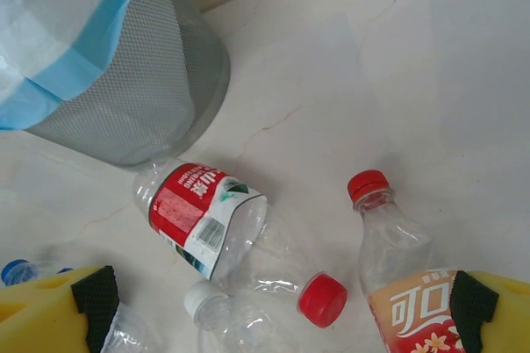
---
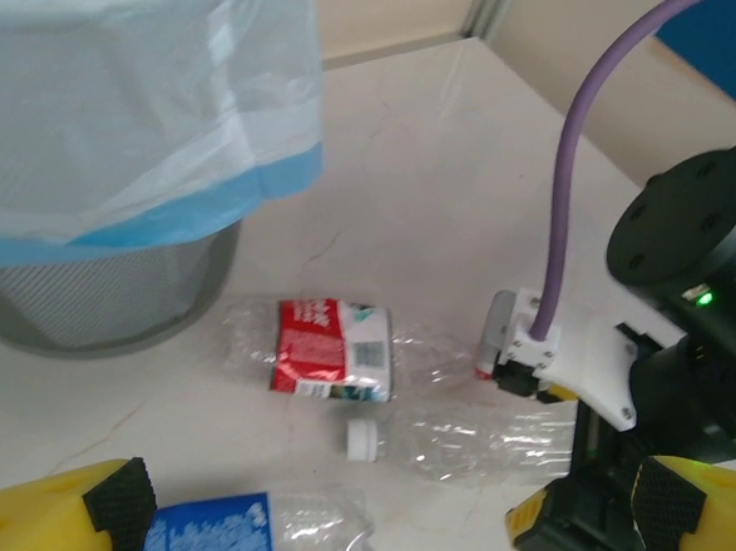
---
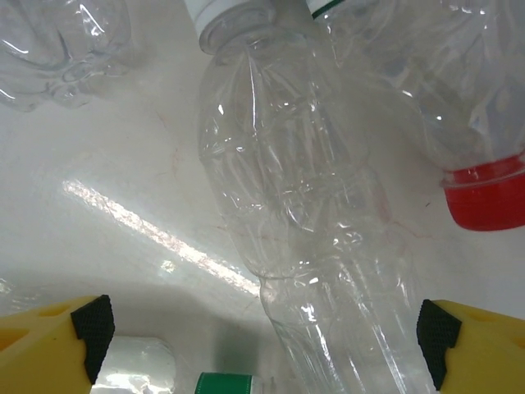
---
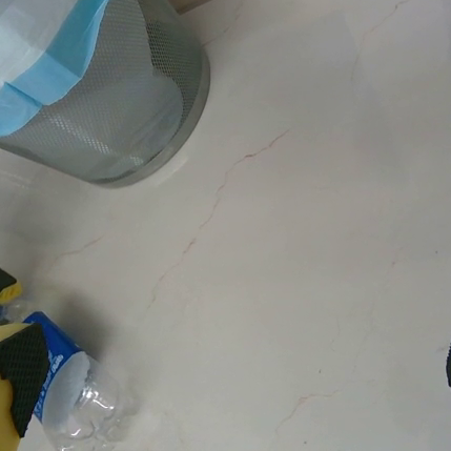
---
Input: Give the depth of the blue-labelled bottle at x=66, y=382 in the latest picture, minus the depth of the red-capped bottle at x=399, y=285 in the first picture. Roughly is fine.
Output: 16cm
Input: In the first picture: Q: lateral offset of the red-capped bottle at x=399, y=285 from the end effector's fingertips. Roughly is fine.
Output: 7cm right
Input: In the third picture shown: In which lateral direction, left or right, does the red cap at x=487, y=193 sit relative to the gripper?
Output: right
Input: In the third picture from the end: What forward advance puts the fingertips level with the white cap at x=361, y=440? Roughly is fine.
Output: 20cm
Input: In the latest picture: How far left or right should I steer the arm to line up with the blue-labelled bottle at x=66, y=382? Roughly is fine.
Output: 15cm left
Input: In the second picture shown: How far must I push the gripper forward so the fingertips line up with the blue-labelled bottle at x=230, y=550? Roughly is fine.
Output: 12cm
